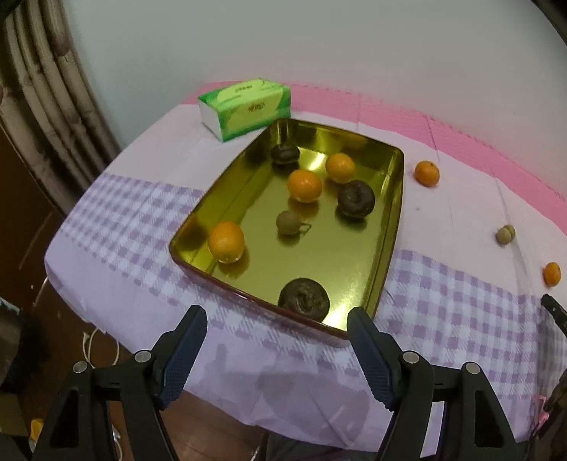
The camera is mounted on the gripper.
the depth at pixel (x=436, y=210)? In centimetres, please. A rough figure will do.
26 cm
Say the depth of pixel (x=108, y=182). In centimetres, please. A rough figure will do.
32 cm
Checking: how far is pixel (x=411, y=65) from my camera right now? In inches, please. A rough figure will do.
14 in
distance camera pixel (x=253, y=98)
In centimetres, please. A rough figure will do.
32 cm
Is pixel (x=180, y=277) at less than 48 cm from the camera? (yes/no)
Yes
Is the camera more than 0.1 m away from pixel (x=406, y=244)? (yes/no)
Yes
